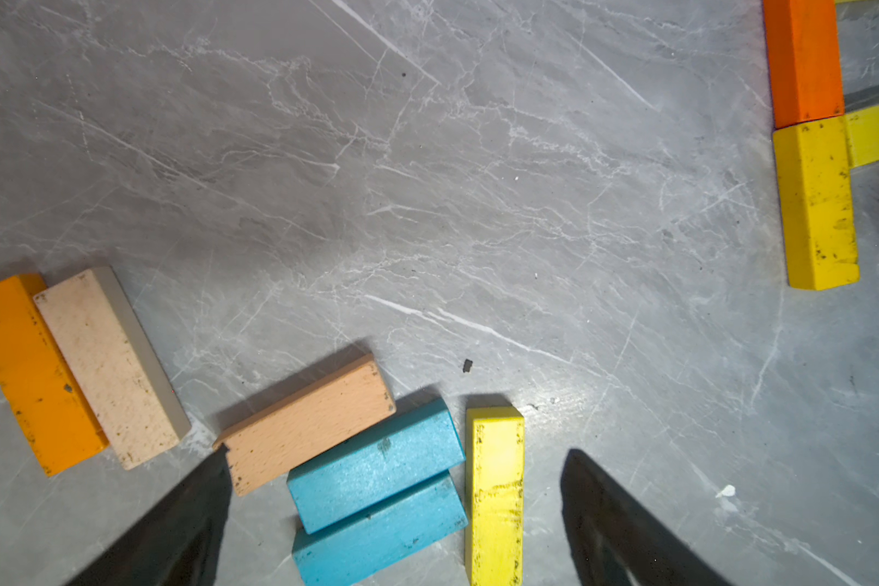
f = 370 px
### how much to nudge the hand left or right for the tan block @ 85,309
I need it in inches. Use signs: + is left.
+6

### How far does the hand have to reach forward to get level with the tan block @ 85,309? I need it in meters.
0.08

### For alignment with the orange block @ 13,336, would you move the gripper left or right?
left

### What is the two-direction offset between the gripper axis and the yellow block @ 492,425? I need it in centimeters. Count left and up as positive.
(-5, -7)

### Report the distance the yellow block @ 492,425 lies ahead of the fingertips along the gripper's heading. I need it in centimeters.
8

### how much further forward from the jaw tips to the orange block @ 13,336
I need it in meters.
0.07

